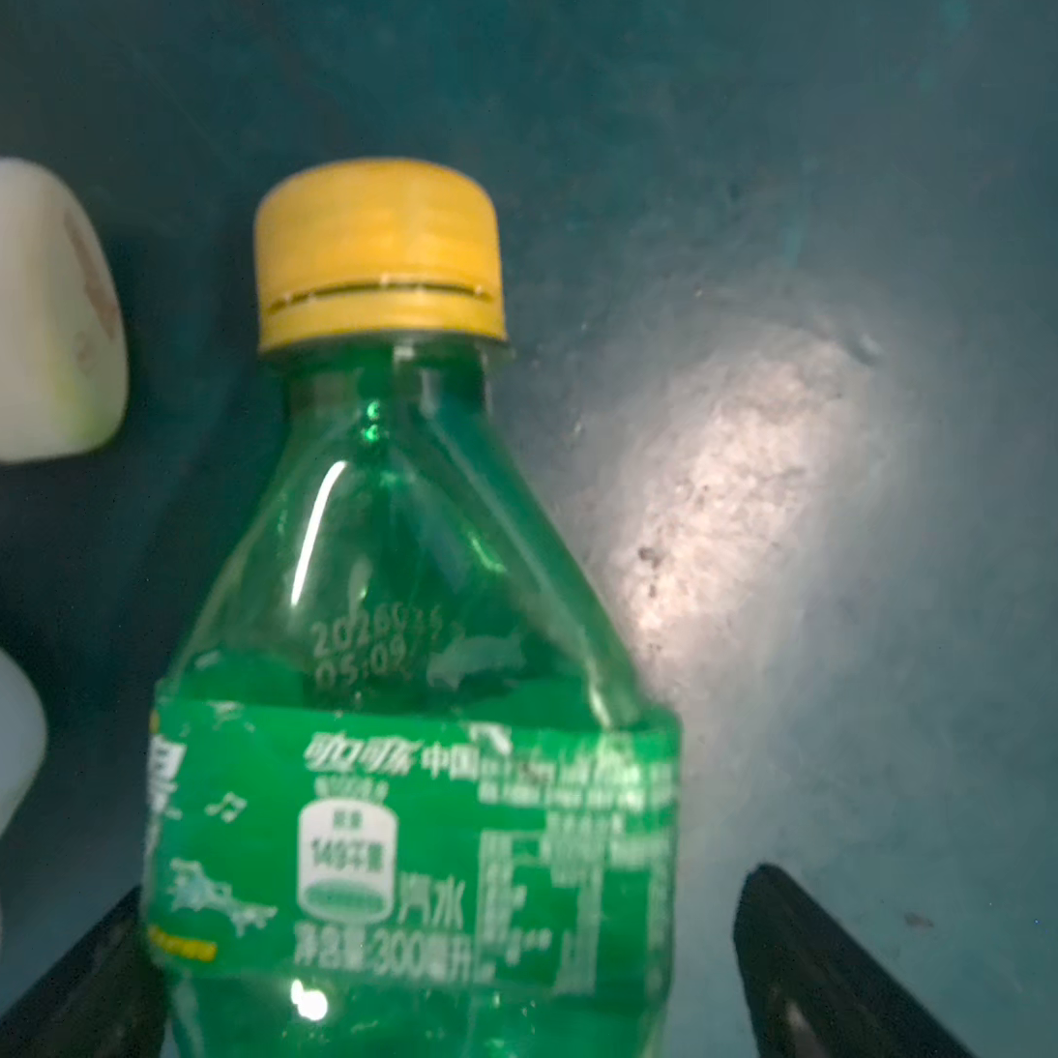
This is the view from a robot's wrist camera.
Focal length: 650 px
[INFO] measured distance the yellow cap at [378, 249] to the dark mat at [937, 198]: 3 inches
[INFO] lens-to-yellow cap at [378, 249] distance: 3 inches
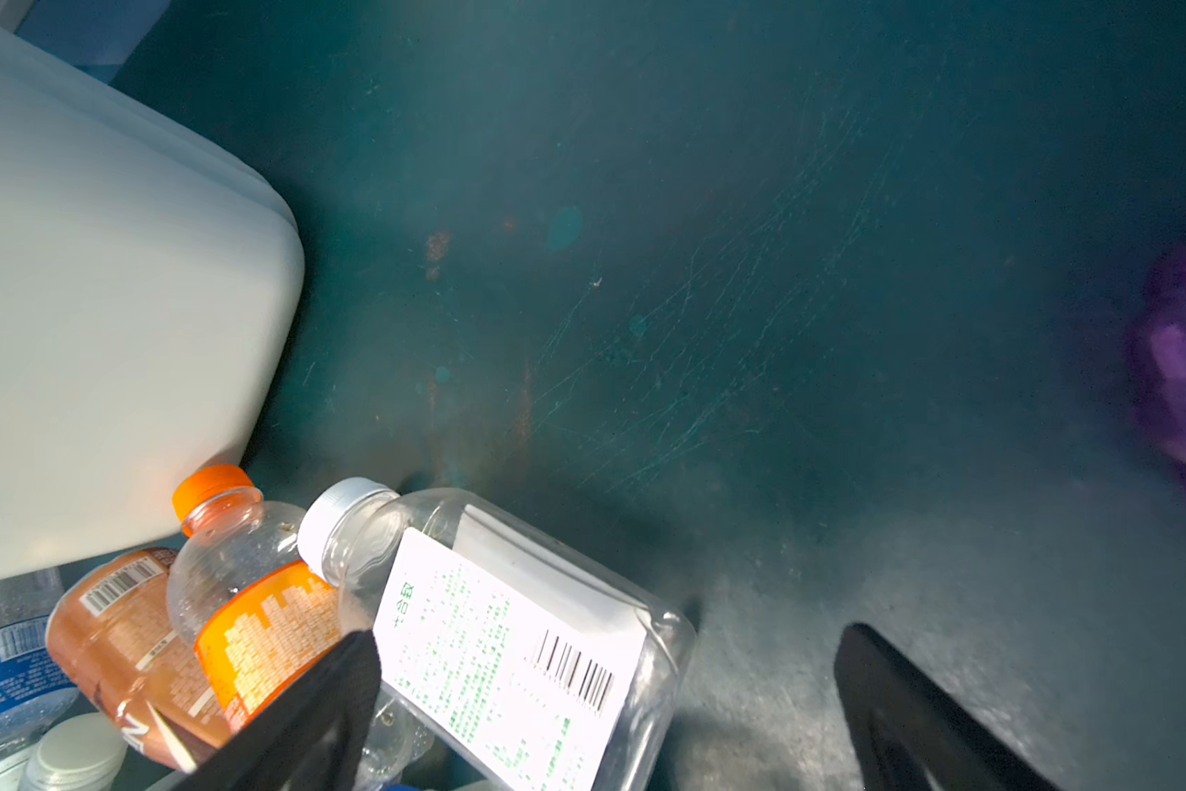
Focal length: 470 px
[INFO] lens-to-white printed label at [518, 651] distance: 6 inches
